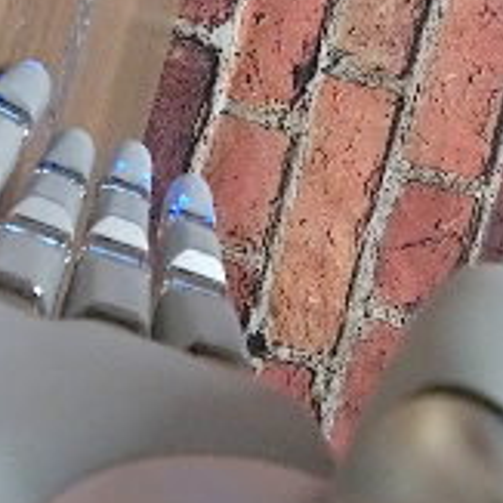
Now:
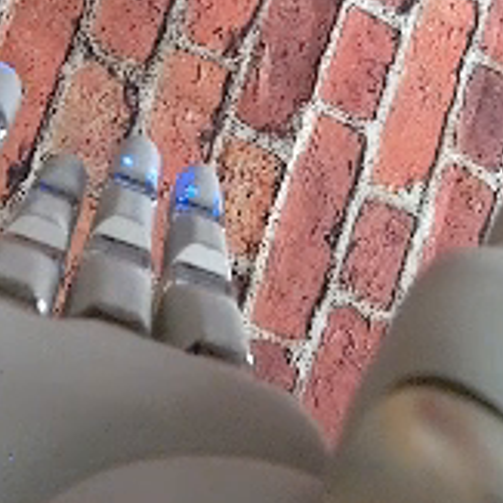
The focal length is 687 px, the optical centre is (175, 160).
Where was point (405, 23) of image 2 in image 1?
out of view
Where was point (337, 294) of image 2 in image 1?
out of view
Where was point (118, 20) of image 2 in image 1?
out of view
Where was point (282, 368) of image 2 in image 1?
out of view
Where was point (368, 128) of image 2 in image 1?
out of view
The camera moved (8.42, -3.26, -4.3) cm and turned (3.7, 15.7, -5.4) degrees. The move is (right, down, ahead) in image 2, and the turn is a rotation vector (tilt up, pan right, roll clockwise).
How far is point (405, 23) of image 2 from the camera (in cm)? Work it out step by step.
In image 1: out of view, so can't triangulate
Depth by eye: about 61.4 cm
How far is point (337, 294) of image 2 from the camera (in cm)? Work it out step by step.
In image 1: out of view, so can't triangulate
Depth by eye: about 59.1 cm
